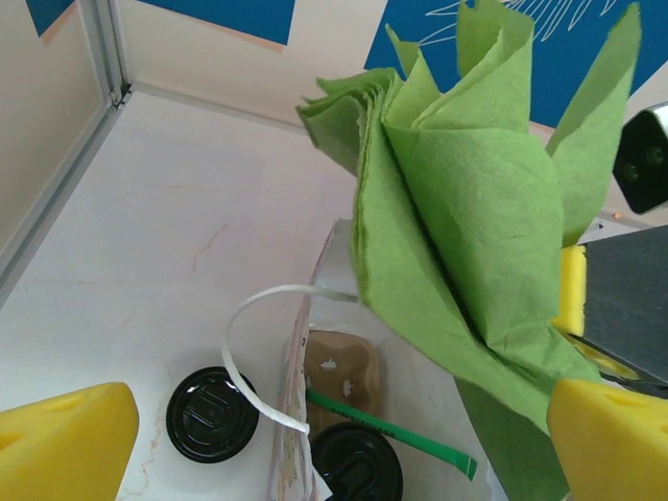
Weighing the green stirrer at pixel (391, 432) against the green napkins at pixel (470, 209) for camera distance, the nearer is the green napkins.
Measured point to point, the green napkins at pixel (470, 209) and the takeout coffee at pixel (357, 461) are 11.6 inches apart.
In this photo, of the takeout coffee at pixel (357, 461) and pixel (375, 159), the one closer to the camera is pixel (375, 159).
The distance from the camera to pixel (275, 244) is 22.9 inches.
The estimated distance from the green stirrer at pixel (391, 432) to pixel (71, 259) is 16.7 inches.
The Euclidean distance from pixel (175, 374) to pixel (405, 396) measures 10.0 inches.
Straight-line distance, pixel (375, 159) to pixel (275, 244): 18.9 inches.
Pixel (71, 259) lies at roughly 19.5 inches from the camera.
